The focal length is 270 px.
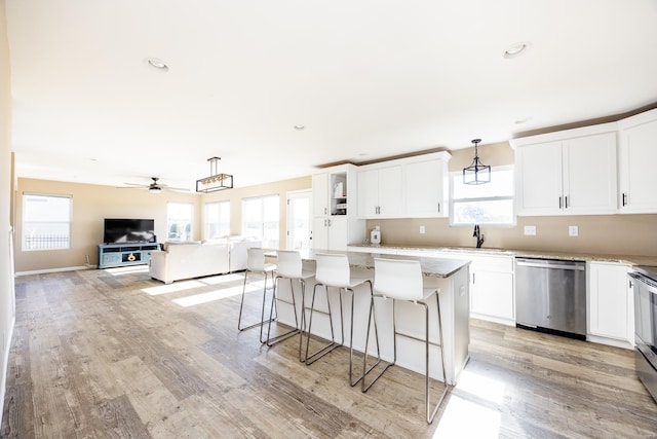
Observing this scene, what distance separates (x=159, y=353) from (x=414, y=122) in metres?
3.74

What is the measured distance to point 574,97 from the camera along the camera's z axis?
2.66 meters

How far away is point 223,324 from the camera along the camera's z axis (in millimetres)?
3457

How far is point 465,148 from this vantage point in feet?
14.0

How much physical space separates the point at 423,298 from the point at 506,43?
1.84 meters

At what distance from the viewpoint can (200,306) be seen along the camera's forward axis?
13.7ft

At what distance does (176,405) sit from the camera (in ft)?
6.34

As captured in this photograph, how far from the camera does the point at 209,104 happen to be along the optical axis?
282cm

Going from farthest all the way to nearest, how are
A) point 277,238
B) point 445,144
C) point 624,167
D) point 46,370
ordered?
point 277,238, point 445,144, point 624,167, point 46,370

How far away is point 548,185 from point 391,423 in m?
3.34

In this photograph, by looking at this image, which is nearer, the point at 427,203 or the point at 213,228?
the point at 427,203

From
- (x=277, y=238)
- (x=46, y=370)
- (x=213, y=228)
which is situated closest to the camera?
(x=46, y=370)

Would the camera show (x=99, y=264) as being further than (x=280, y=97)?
Yes

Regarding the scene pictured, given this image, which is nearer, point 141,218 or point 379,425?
point 379,425

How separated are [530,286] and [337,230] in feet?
9.71

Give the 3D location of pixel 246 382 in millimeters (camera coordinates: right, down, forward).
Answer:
(-659, 1319, 2203)

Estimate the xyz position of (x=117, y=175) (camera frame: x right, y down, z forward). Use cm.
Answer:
(-504, -105, 651)

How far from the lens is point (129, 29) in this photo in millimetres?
1736

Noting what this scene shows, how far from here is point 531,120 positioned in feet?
10.6

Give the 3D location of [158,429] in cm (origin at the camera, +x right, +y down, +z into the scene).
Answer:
(-106, 131, 171)

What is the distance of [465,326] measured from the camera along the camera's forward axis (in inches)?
99.7

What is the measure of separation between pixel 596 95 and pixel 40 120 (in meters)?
6.02

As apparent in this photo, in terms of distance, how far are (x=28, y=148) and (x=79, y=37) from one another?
155 inches
